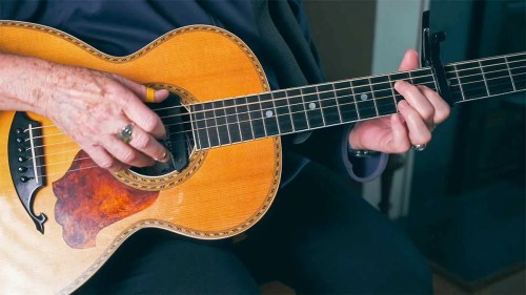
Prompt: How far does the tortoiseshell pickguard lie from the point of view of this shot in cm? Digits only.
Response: 103.6

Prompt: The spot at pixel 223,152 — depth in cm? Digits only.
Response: 105.9

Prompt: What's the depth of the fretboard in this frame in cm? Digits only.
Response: 106.5

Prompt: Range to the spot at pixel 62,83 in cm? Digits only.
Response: 100.0

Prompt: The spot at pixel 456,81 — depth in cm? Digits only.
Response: 107.8

